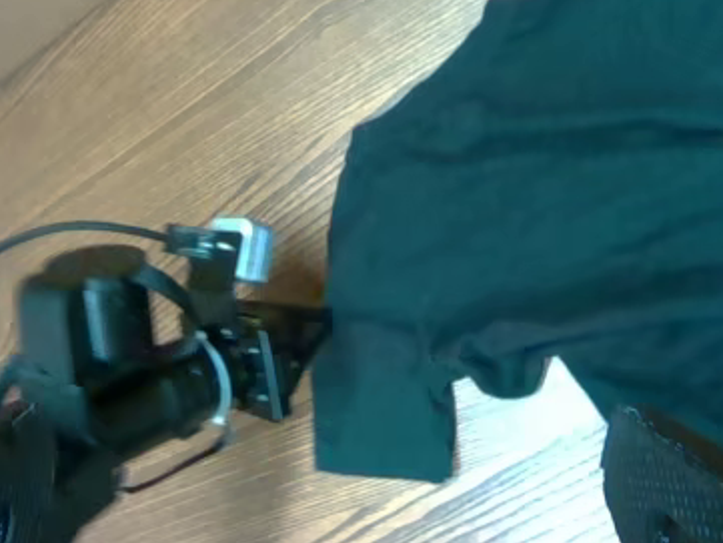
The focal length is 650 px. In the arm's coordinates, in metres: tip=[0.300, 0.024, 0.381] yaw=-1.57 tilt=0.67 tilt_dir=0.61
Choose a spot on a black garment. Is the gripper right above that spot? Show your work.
Black garment: at (655, 201)
Going straight down, the gripper lands at: (563, 305)
Error right in the image: about 0.059 m
Error up in the image: about 0.069 m
Image right, in the arm's axes = (cos(yaw), sin(yaw)) = (cos(-1.57), sin(-1.57)) = (0.001, -1.000)
Image up, in the arm's axes = (-sin(yaw), cos(yaw)) = (1.000, 0.001)
Move = error right * image right + error up * image up = 0.059 * (0.001, -1.000) + 0.069 * (1.000, 0.001) = (0.069, -0.059) m
Target = tip + move = (0.300, 0.024) + (0.069, -0.059) = (0.369, -0.035) m
Length of the move = sqrt(0.069^2 + (-0.059)^2) = 0.091 m
Lined up (within 0.02 m)? 0.091 >= 0.02, so no
